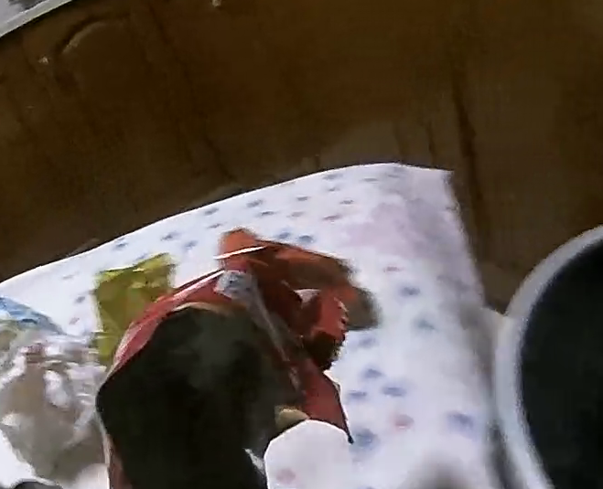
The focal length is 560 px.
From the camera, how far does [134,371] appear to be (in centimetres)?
9.7

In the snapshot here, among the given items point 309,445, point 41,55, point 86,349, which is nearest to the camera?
point 309,445

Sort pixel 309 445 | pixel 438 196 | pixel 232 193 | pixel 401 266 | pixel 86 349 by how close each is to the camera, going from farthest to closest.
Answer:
1. pixel 232 193
2. pixel 438 196
3. pixel 401 266
4. pixel 86 349
5. pixel 309 445

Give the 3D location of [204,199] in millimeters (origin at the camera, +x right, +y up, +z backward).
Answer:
(-274, 132, -1604)

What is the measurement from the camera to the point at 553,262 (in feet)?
0.719

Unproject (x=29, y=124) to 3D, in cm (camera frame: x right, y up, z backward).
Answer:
(-67.2, 33.1, -129.6)

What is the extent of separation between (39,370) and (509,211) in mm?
690

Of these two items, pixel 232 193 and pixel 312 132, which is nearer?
pixel 312 132

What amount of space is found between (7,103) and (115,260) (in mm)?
1091

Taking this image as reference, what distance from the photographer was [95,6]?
51.37 inches

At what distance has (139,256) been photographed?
15.81 inches

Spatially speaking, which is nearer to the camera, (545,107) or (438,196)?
(438,196)

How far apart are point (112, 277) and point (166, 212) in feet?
4.293

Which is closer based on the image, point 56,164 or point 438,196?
point 438,196

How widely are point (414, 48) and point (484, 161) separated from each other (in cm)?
18.4

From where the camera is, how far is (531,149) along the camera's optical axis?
0.673m

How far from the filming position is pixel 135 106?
1.432 meters

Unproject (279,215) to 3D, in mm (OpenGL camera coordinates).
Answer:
(-15, 20, -381)

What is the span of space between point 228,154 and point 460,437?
141.4cm

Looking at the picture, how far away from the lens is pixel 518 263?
0.809 m

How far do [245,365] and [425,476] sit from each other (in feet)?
0.338

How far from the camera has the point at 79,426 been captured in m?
0.228

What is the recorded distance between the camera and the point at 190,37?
4.312ft
